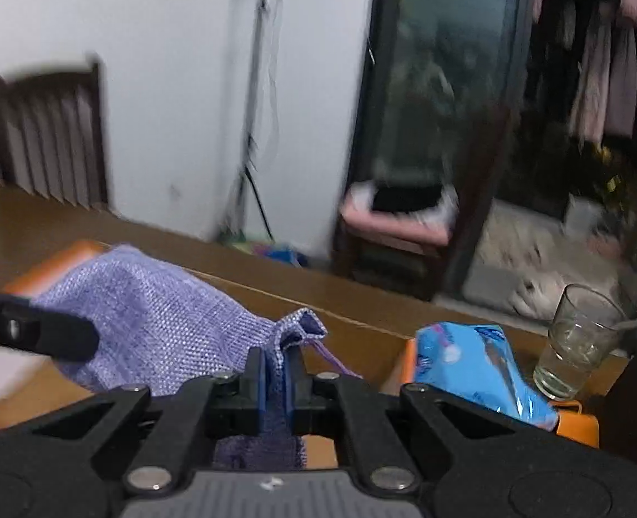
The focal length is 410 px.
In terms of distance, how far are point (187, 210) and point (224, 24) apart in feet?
2.769

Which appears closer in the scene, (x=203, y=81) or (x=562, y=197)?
(x=203, y=81)

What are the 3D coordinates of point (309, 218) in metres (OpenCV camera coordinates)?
(-0.041, -0.187, 1.903)

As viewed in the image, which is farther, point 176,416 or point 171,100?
point 171,100

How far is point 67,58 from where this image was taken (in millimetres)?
836

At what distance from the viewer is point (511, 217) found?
118.51 inches

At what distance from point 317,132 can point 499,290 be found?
4.260ft

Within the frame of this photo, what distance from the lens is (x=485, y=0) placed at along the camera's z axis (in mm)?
1397

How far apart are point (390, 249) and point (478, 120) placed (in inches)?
30.11

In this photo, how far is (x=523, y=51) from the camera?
4.616 feet

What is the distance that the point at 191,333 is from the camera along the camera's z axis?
14.8 cm

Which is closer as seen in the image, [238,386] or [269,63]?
[238,386]

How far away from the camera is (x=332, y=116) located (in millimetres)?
1674

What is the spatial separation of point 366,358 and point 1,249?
504 mm

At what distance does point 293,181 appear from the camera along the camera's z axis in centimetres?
182.1

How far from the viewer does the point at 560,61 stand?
7.491 feet

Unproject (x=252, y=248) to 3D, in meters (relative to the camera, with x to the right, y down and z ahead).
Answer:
(-0.259, -0.041, 1.613)

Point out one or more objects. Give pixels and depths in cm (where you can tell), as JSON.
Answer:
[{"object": "glass", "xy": [577, 342]}, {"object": "blue packet", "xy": [478, 370], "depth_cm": 32.1}, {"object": "chair", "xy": [50, 142], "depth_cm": 82.8}]
